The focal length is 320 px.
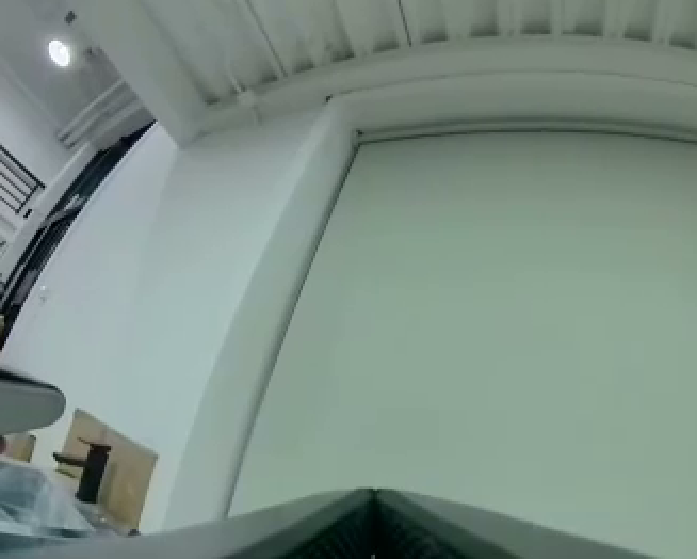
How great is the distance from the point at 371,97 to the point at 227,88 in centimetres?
104.7

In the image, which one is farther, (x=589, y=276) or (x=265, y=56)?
(x=265, y=56)

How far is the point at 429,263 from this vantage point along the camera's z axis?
1.02m

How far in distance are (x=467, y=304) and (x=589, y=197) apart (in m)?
0.62

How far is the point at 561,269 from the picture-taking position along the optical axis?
84.4cm

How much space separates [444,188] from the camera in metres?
1.21

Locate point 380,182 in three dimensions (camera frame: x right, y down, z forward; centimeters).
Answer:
(13.2, -41.5, 136.5)

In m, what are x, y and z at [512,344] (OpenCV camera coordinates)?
(0.436, 0.164, 0.775)

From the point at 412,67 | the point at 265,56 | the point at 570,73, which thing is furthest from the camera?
the point at 265,56

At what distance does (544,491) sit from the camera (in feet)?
1.78

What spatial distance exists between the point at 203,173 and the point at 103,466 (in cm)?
140.7

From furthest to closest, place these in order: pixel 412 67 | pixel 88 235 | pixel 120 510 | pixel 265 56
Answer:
1. pixel 88 235
2. pixel 265 56
3. pixel 412 67
4. pixel 120 510

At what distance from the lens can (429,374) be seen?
0.81 m

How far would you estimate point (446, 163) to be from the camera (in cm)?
130.0

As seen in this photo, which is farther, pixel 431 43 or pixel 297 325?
pixel 431 43

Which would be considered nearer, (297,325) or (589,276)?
(589,276)

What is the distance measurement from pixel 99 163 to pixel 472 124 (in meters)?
5.93

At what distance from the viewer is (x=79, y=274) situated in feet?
5.45

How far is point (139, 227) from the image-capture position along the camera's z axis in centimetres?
159.8

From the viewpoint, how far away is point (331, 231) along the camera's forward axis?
1288 millimetres

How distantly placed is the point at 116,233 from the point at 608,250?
7.663 ft

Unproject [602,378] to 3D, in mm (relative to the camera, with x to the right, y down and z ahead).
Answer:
(631, 227, 634)

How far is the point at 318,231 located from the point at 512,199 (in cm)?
74.1
